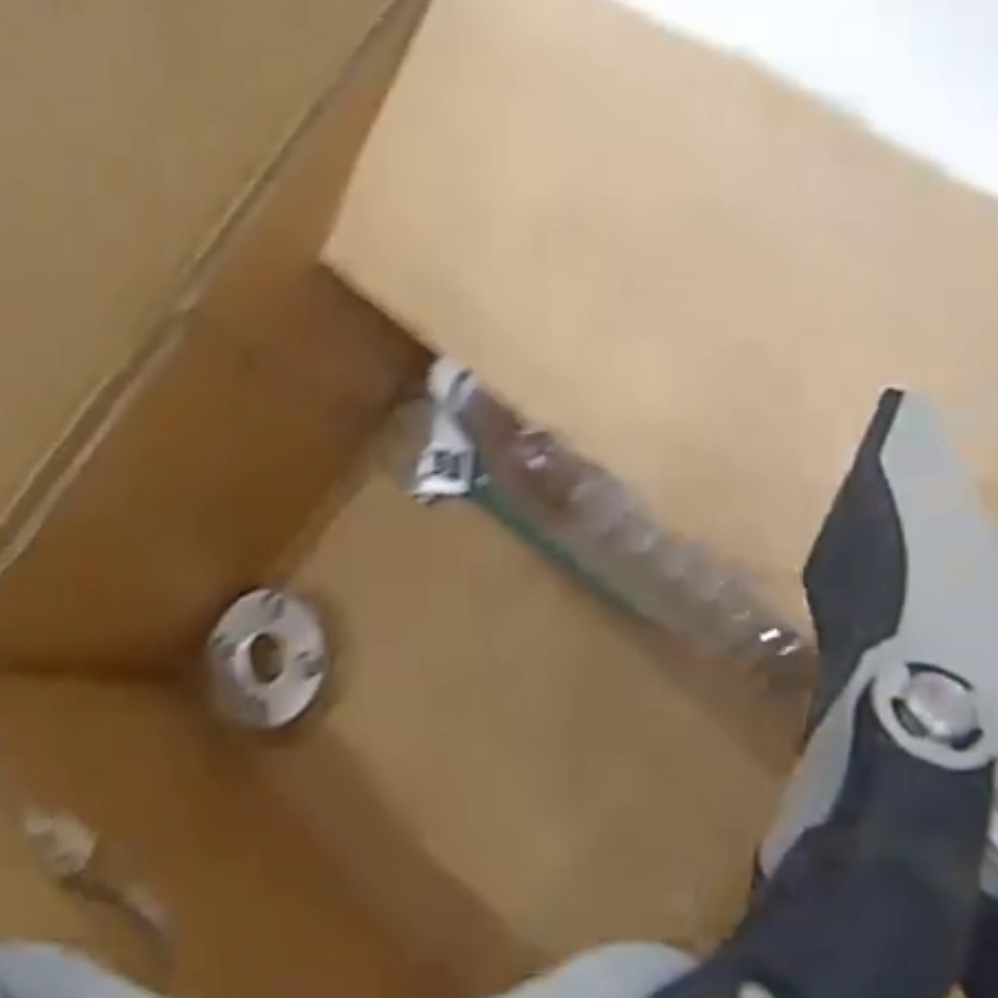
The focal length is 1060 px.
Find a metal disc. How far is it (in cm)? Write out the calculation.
Location: (264, 653)
Endpoints: (267, 589), (267, 731)
Size in the image = 731 − 589 = 142 px
Real size ≈ 6.0 cm
Distance = focal length × real size ÷ size in the image = 1060 × 6.0 ÷ 142 = 44.8 cm
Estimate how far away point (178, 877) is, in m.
0.35
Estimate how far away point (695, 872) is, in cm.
37.4
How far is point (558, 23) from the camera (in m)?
0.32
